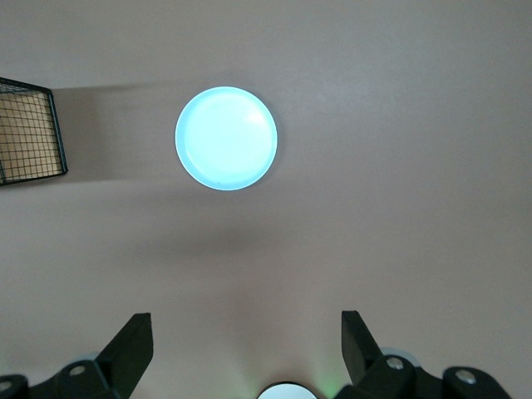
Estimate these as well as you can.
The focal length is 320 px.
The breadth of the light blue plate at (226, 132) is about 18.5 cm.
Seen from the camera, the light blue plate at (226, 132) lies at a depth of 59.4 cm.
